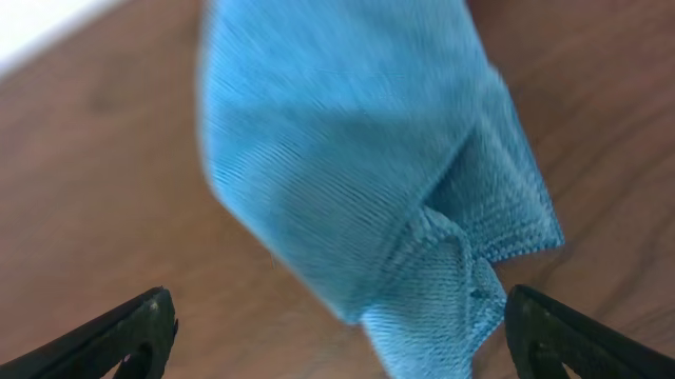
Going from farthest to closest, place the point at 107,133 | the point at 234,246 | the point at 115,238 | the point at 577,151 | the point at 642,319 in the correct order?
the point at 107,133
the point at 115,238
the point at 234,246
the point at 577,151
the point at 642,319

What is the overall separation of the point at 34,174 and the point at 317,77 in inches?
8.56

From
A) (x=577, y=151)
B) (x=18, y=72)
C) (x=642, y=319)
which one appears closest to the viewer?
(x=642, y=319)

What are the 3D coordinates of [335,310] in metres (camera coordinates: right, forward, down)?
(0.001, 0.152, 0.054)

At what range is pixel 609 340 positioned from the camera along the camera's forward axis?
6.3 centimetres

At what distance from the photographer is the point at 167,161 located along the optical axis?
0.21m

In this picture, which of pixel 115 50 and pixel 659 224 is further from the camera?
pixel 115 50

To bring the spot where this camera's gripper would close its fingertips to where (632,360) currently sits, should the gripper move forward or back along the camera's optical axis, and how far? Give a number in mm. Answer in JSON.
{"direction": "back", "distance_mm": 37}

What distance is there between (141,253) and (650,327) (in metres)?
0.25

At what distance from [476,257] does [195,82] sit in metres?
0.20

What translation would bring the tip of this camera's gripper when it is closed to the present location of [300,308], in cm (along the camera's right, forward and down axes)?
(-1.7, 7.4, 2.5)

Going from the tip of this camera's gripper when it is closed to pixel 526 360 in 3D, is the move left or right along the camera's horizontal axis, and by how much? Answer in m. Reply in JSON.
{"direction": "right", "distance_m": 0.049}

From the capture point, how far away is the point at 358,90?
165mm

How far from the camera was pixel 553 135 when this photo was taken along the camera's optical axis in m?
0.16

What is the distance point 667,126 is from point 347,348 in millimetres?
174

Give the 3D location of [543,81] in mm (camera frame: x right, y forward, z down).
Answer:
(104, 168, -53)

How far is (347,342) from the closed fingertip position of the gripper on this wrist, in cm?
7.5

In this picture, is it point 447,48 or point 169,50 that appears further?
point 169,50

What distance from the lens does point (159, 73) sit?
23.2 centimetres

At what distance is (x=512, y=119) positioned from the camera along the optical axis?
158 millimetres

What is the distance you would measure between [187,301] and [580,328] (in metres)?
0.18

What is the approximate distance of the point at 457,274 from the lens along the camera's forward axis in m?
0.14

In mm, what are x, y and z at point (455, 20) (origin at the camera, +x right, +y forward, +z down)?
(58, 163, -80)

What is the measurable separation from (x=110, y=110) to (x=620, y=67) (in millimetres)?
301

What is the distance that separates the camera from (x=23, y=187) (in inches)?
9.29

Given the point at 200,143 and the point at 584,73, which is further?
the point at 200,143

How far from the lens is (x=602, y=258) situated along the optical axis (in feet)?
0.47
